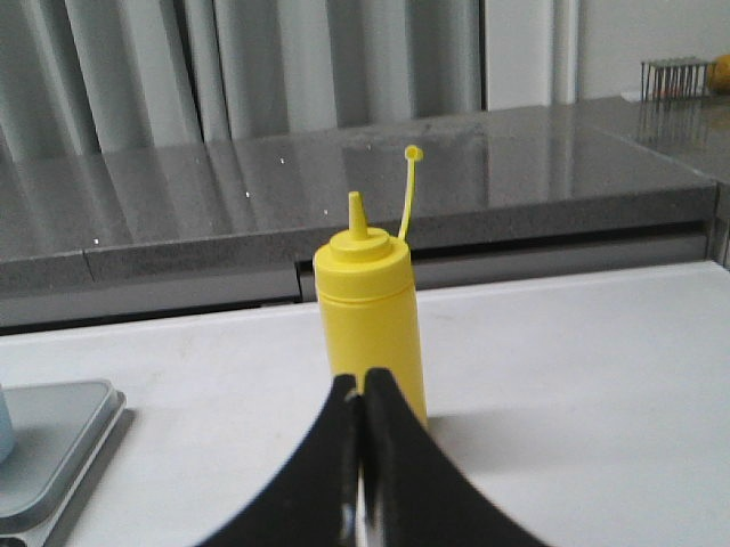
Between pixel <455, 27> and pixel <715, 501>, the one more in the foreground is pixel <715, 501>.
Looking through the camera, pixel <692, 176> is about 0.621m away.
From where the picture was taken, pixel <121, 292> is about 0.656m away.
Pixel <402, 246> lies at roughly 0.349m from the camera.
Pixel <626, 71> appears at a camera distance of 1.138m.
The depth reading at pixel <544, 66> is 1.130m.
